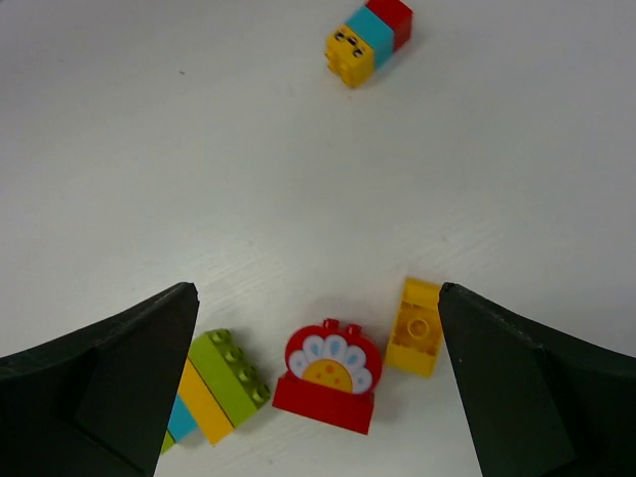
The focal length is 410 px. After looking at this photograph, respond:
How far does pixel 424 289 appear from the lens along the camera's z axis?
0.865 ft

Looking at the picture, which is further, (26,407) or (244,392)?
(244,392)

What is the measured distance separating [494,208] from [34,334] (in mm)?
370

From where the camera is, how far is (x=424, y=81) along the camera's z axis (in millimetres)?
303

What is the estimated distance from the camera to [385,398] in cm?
27.7

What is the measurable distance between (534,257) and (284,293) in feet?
0.577

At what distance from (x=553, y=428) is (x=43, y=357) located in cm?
10.2

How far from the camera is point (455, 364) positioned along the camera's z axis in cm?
13.3

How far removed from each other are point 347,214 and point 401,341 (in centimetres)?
9.7

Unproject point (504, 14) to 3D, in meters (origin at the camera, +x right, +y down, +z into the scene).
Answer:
(0.140, -0.169, 0.301)

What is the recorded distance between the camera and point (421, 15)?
0.311 meters

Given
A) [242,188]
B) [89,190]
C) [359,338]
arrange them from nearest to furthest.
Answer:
[359,338]
[242,188]
[89,190]

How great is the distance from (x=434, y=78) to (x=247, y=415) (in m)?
0.273

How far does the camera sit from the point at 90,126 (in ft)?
1.123

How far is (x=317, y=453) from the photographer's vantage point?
0.913 ft

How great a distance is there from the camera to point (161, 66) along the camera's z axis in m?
0.340

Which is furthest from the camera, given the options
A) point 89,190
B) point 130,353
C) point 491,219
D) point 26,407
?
point 89,190

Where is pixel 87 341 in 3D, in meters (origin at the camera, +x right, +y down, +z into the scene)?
(-0.052, 0.023, 0.091)

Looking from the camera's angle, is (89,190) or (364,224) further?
(89,190)

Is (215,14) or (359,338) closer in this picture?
(359,338)

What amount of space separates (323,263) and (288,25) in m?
0.197

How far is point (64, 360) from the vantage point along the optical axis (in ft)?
0.259

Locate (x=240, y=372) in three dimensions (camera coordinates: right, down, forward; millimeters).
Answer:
(-51, 89, 268)
